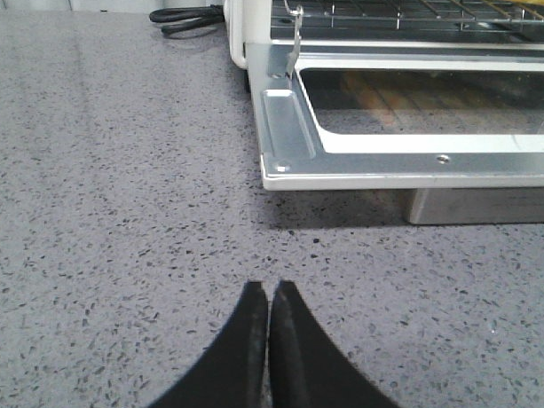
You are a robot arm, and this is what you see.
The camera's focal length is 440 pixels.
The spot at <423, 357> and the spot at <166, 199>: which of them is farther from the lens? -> the spot at <166, 199>
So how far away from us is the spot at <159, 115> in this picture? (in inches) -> around 12.1 in
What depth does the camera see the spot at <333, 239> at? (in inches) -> around 8.1 in
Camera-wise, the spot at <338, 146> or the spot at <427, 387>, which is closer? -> the spot at <427, 387>
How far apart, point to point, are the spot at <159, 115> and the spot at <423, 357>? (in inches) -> around 9.1 in
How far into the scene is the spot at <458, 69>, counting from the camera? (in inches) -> around 12.6 in
